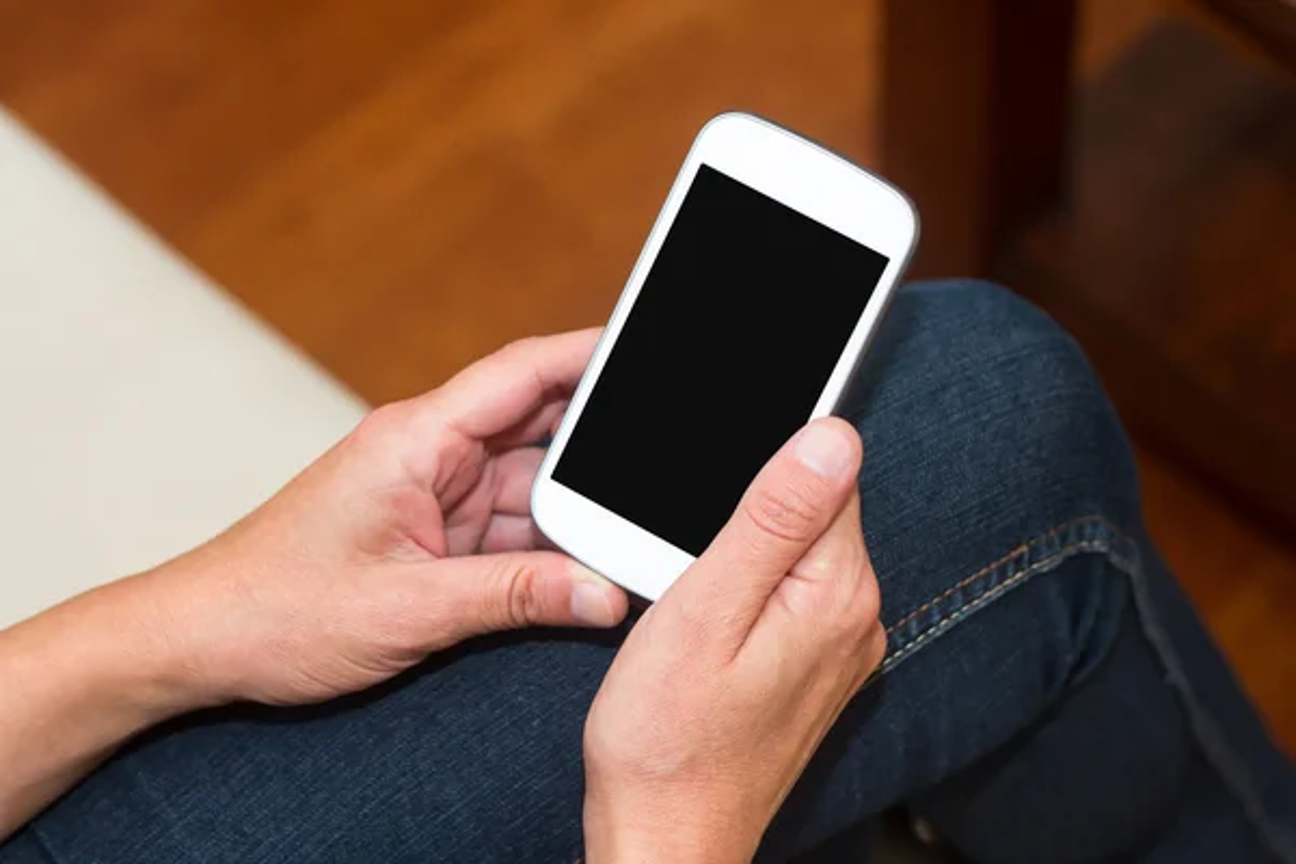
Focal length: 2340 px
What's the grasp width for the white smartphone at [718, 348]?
6.3 cm
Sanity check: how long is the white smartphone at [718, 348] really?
12.6 cm
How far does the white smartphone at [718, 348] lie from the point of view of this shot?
62.3 cm
